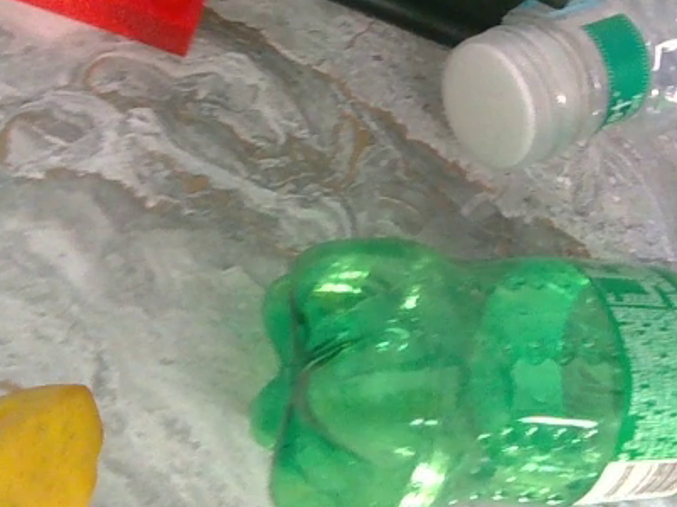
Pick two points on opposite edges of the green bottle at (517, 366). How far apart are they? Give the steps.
Real span ≈ 5.3 cm
Edge pixels: (517, 258), (517, 502)
Span in the image = 502 − 258 = 244 px
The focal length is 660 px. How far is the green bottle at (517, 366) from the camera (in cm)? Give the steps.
Distance = focal length × real span / span in the image = 660 × 5.3 / 244 = 14.3 cm
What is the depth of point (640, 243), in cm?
23.8
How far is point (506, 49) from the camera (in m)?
0.176
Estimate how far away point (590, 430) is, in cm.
14.3
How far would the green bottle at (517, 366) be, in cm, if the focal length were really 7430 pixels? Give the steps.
Distance = focal length × real span / span in the image = 7430 × 5.3 / 244 = 161.4 cm
